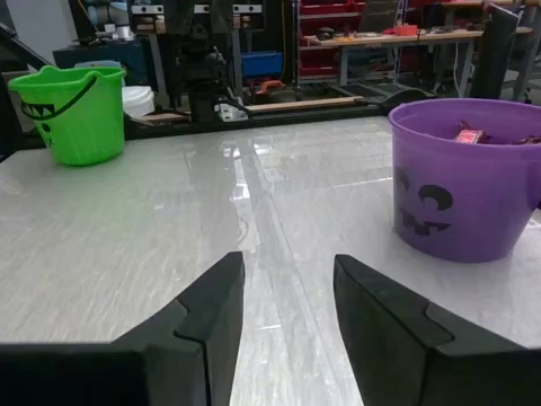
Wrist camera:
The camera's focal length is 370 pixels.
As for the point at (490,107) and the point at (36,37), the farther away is the point at (36,37).
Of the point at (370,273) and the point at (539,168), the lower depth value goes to the point at (370,273).
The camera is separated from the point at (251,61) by 141.0 inches.
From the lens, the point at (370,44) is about 111.3 inches away.
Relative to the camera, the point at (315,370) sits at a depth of 9.5 inches.
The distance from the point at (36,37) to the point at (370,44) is 129.0 inches.
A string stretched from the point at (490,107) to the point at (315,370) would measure 12.2 inches.
